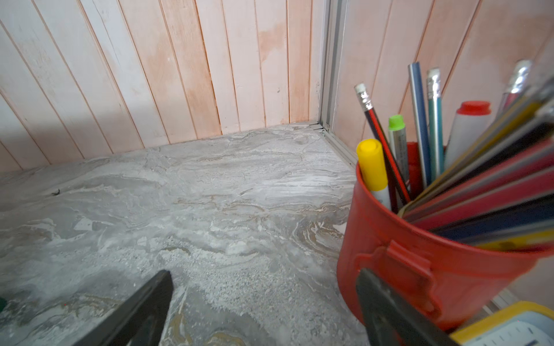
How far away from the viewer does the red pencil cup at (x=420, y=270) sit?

9.8 centimeters

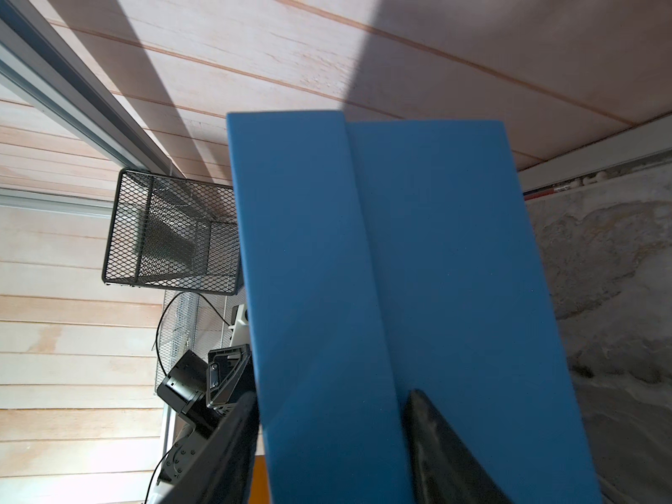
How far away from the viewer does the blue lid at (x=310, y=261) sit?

8.9 centimeters

